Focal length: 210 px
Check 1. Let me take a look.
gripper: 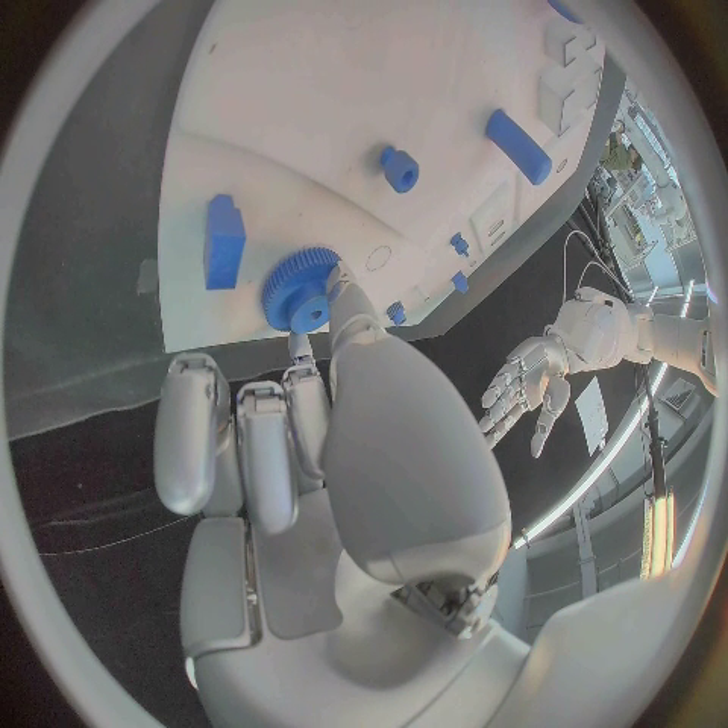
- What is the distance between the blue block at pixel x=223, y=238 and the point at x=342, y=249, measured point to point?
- It's about 8.9 centimeters.
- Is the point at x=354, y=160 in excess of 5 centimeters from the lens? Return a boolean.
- True
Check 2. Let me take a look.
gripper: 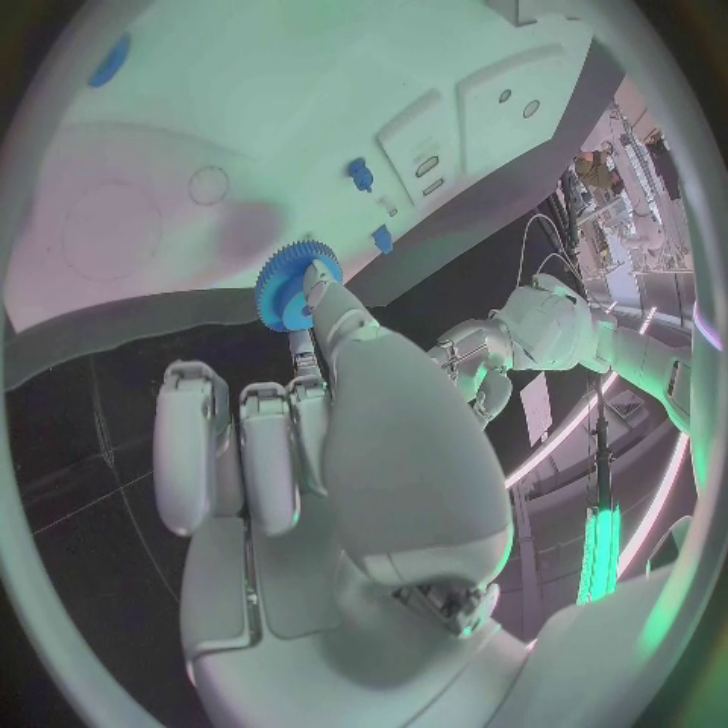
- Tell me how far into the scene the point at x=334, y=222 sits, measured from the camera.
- It's 18.3 centimeters away.
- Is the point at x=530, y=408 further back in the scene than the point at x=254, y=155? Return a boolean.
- True
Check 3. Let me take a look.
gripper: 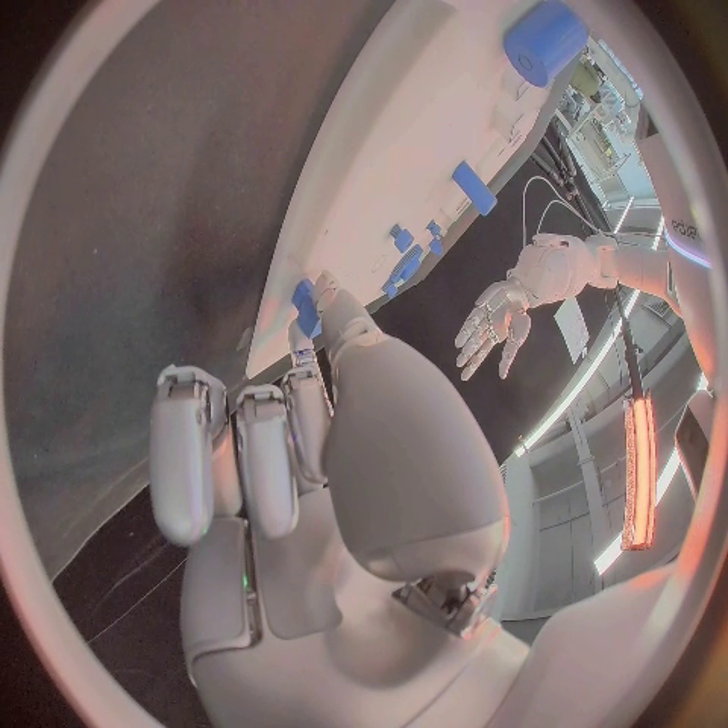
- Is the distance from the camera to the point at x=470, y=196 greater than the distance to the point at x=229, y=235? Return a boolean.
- True
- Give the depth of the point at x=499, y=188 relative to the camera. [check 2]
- Depth: 24.8 centimeters.
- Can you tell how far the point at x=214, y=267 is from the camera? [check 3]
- It's about 6.7 centimeters away.
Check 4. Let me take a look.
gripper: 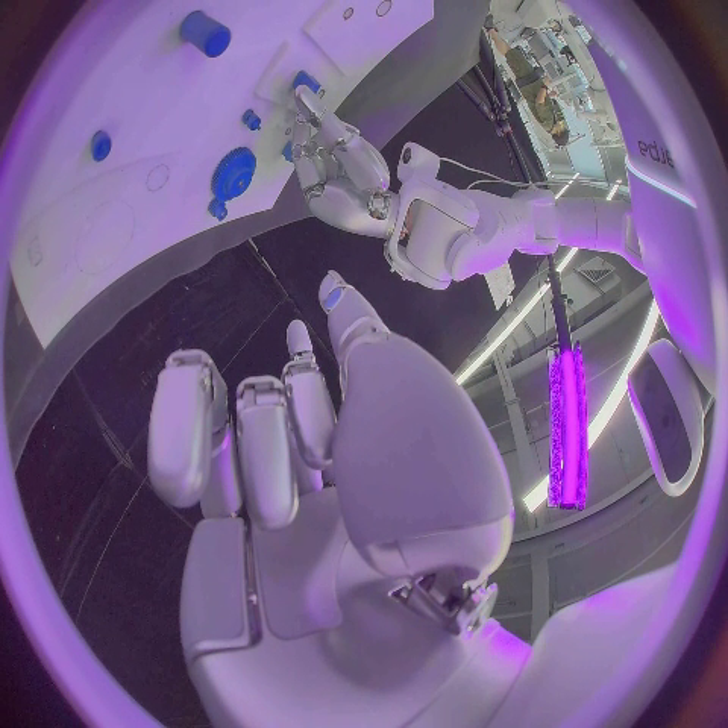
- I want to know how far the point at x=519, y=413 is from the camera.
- The depth is 202.7 centimeters.
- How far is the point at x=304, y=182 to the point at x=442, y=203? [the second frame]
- Around 20.8 centimeters, point to point.
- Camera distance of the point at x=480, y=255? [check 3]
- It's 71.6 centimeters away.
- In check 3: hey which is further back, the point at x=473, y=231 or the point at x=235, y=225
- The point at x=473, y=231, by depth.
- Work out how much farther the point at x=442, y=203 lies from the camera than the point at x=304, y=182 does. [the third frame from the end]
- Roughly 11.6 centimeters farther from the camera.
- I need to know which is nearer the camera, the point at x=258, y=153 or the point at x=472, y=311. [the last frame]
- Should be the point at x=258, y=153.
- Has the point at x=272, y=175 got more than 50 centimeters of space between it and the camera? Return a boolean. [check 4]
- False
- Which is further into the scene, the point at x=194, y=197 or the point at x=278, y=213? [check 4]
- The point at x=278, y=213 is further.
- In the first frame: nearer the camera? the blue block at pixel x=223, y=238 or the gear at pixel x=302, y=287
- It's the blue block.
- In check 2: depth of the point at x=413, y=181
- About 16.2 centimeters.
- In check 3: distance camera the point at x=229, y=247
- Its depth is about 6.7 centimeters.
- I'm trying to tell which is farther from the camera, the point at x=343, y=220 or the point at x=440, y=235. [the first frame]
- The farther one is the point at x=440, y=235.
